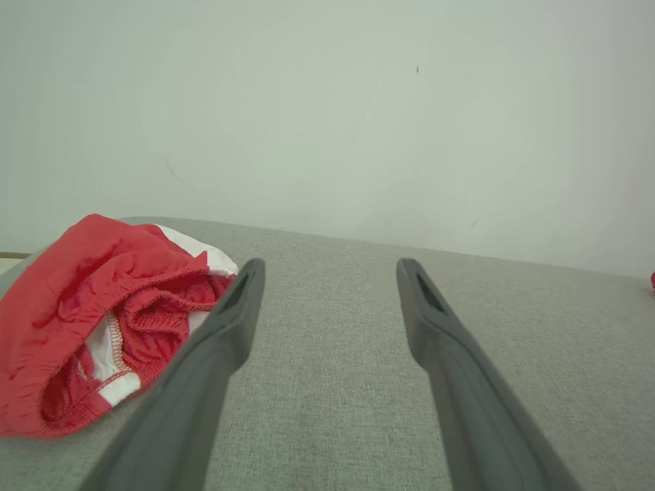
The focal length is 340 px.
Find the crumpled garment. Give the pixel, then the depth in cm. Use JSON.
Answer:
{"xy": [93, 320], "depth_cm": 19.1}

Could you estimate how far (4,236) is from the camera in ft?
1.970

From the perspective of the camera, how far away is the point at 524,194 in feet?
1.988

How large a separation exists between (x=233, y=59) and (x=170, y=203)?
10.57 inches

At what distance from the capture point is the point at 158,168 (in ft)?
1.855

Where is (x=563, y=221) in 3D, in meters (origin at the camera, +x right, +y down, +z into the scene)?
(0.453, -0.046, 0.630)

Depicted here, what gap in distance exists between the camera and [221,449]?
0.181 meters

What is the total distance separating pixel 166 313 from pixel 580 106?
2.249 feet

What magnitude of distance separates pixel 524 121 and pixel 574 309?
13.63 inches

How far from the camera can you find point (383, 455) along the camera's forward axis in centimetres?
18.9

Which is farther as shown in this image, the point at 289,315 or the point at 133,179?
the point at 133,179

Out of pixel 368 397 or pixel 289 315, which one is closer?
pixel 368 397

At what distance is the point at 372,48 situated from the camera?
19.85 inches

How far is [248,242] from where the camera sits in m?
0.397

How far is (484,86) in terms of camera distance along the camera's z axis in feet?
1.735

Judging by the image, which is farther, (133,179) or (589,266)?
(589,266)

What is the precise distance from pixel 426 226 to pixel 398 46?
311 millimetres

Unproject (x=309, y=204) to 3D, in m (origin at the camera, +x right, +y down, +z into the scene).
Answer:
(-0.034, -0.073, 0.600)
